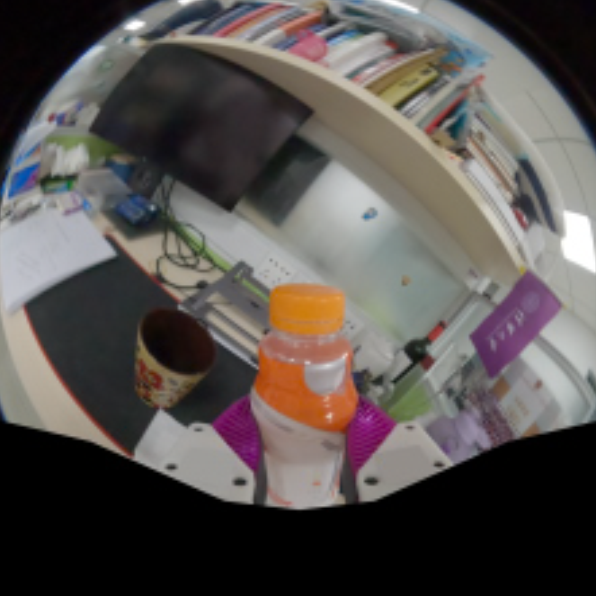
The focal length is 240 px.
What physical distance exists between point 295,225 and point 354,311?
0.27 meters

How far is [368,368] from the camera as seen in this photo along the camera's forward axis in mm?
535

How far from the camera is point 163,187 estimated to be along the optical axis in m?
0.51

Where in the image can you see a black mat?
(79,319)

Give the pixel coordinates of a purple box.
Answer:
(511, 324)

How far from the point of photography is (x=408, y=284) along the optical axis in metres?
0.59

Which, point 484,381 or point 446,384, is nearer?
point 484,381

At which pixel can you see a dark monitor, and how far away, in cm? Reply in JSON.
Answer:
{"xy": [200, 117], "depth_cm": 37.8}

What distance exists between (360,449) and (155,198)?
2.384ft

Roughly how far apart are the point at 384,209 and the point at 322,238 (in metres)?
0.18

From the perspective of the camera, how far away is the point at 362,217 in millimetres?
553

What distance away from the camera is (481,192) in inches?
10.58

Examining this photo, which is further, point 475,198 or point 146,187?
point 146,187

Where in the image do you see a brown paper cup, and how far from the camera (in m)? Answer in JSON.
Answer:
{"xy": [176, 351], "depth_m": 0.266}

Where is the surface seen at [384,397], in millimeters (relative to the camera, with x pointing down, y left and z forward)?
(241, -207, 505)

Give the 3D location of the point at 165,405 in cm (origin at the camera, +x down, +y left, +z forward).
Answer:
(12.7, 15.5, 22.2)

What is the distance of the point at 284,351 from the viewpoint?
0.10 metres

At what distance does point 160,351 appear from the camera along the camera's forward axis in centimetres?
25.9

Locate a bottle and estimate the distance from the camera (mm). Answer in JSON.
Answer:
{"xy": [303, 427], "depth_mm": 93}

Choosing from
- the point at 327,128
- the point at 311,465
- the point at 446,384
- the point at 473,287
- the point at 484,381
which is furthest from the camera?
the point at 473,287

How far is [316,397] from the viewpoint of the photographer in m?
0.10

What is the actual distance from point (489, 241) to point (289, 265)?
470 millimetres
